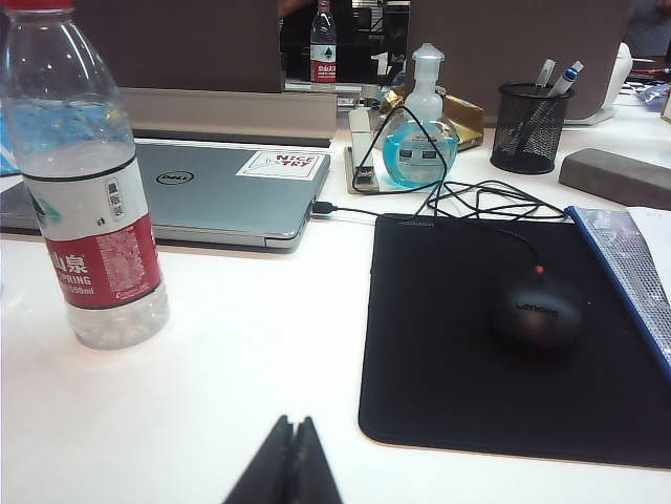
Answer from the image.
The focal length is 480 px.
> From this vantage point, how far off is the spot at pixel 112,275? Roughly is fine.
Around 12 inches
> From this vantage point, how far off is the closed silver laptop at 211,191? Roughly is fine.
Around 20 inches
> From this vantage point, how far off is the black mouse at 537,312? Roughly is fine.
Around 12 inches
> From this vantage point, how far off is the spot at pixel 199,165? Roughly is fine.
Around 23 inches
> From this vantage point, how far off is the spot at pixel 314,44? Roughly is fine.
Around 47 inches
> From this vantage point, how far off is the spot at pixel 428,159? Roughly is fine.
Around 22 inches
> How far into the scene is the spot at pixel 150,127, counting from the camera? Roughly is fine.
Around 31 inches
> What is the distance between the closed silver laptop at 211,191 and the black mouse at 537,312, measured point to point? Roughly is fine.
Around 14 inches
